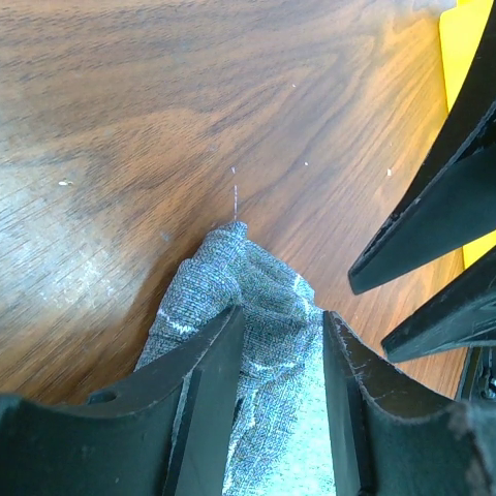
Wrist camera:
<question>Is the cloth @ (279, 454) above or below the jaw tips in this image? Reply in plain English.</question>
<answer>The cloth @ (279, 454) appears below the jaw tips in the image.</answer>
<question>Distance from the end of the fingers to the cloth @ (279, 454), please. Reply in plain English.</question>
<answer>The gap is 58 millimetres.</answer>
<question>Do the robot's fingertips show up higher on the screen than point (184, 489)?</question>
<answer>Yes.</answer>
